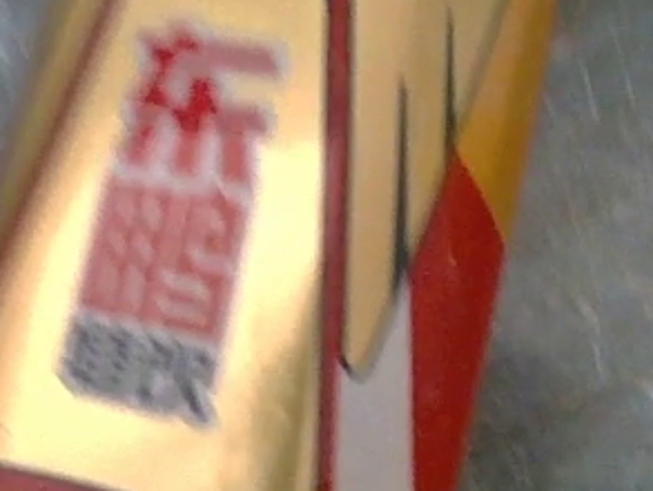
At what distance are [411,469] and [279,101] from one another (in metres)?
0.04

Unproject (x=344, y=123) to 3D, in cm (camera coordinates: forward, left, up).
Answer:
(8.4, -0.1, 1.1)

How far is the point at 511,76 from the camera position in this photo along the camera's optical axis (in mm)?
97

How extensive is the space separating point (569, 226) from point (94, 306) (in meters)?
0.09

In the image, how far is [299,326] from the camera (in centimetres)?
8.1

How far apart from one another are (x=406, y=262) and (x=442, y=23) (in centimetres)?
2.4

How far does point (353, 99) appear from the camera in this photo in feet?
0.28

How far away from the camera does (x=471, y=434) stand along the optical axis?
13.9 centimetres

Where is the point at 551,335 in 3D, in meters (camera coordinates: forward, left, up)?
(0.140, -0.034, -0.014)

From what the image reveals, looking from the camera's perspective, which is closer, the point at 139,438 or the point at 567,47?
the point at 139,438

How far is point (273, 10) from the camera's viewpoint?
0.09m

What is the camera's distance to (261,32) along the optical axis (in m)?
0.09

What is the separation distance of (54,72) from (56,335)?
29 millimetres

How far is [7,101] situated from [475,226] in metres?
0.10

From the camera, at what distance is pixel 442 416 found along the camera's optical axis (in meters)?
0.09

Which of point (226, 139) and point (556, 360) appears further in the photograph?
point (556, 360)

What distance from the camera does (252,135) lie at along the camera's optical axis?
0.08 m

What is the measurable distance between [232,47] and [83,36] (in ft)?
0.06

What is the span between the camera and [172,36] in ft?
0.28

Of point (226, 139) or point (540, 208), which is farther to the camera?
point (540, 208)

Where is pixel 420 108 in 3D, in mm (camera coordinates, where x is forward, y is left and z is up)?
(87, -9, 13)
